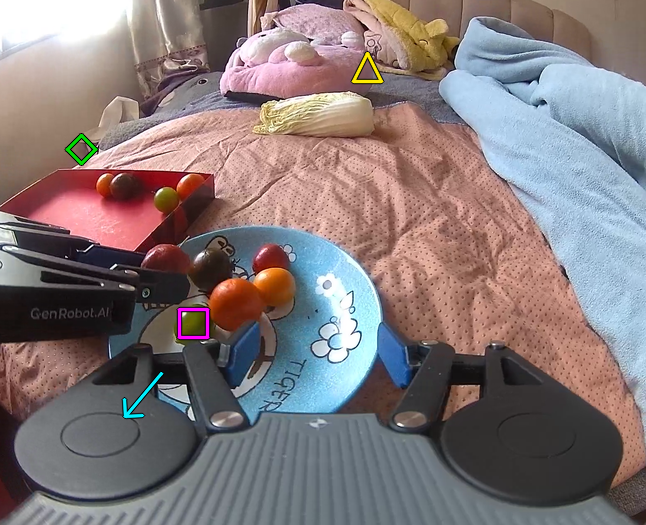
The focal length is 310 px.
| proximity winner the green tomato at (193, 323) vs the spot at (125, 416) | spot at (125, 416) |
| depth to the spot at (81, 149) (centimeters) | 107.6 |
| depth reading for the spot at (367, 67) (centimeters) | 59.2 |
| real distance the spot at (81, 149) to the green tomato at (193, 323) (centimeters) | 148.7 |
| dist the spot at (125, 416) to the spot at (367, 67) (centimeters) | 73.1 |
